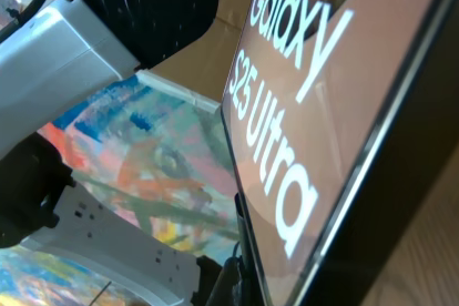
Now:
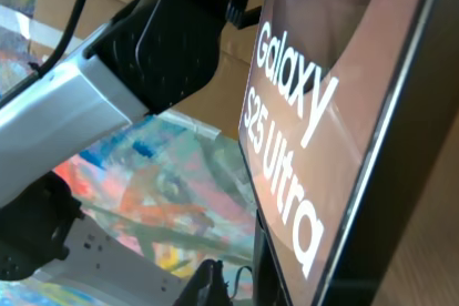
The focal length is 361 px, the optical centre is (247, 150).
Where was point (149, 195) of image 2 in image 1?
[146, 169]
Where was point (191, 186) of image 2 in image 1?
[189, 161]
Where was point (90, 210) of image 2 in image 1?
[86, 183]
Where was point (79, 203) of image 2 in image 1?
[70, 170]
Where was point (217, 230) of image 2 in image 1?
[215, 205]
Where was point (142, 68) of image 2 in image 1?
[132, 13]
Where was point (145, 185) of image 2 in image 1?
[143, 159]
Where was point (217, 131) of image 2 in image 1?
[217, 104]
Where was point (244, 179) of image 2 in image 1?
hidden
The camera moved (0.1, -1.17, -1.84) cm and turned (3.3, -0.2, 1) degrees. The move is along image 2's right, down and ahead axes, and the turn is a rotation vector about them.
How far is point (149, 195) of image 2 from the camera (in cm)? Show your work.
Match in image 1: (146, 169)
Lens distortion: small
Corrected for the turn = (146, 169) rotated by (-3.3, 0.2, -1) degrees = (147, 192)
Parallax in y = 192 - 195 = -3 px, too small to triangulate
Depth ≈ 112.8 cm
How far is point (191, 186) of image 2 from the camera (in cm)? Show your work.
Match in image 1: (189, 161)
Lens distortion: small
Corrected for the turn = (189, 161) rotated by (-3.3, 0.2, -1) degrees = (190, 183)
Parallax in y = 183 - 186 = -3 px, too small to triangulate
Depth ≈ 111.0 cm
